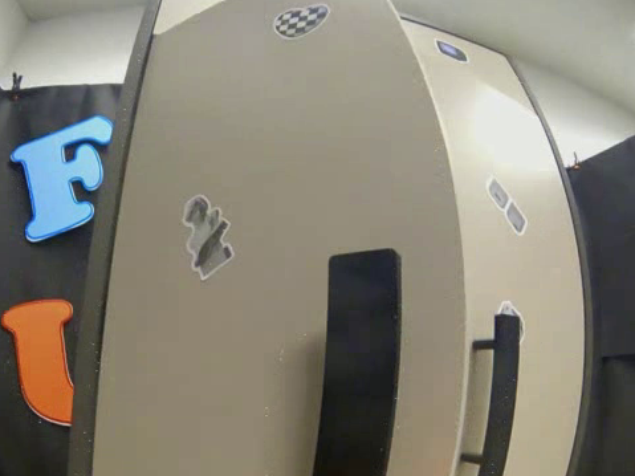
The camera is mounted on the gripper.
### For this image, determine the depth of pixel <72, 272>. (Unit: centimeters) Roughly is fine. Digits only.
79

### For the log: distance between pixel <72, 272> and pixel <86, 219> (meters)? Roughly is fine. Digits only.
0.14

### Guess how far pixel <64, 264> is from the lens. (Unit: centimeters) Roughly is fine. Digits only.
79

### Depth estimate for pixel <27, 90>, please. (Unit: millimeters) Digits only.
963

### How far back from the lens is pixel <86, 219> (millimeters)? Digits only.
843

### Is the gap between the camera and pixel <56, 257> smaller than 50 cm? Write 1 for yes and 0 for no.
0

